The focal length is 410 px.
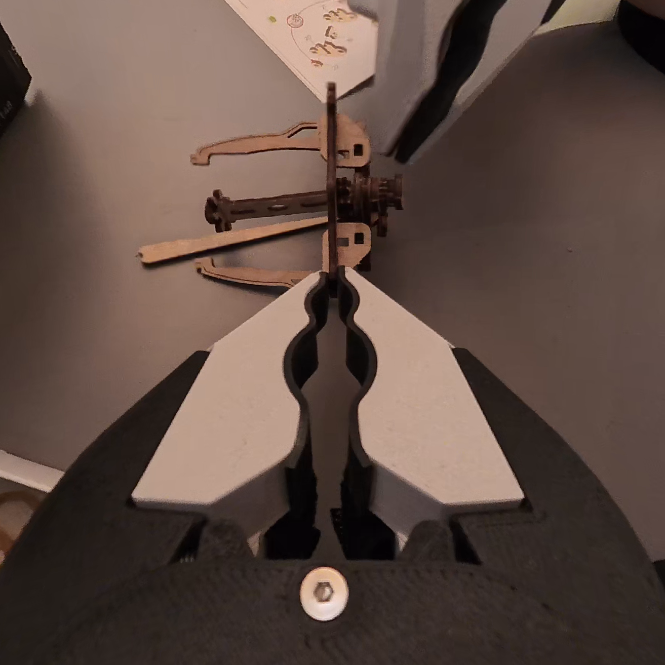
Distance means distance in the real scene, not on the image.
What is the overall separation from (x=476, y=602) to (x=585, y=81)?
0.336 metres

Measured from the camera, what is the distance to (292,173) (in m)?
0.207

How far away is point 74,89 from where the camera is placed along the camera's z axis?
19.9 centimetres

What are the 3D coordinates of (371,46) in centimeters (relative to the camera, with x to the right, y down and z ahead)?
(2.4, -17.5, 23.6)

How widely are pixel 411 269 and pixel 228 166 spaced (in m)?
0.106

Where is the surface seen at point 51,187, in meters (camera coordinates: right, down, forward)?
(-0.128, -0.068, 0.183)

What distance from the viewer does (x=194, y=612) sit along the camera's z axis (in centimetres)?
5.1

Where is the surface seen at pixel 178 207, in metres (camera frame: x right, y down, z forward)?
(-0.073, -0.061, 0.192)

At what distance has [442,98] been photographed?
131mm

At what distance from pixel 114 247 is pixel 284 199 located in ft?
0.268

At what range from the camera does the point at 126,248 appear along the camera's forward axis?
0.597 feet

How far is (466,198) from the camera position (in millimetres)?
223

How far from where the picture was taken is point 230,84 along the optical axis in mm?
215

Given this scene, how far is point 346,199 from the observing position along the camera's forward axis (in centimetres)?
15.0

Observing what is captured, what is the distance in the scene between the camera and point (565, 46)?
272mm
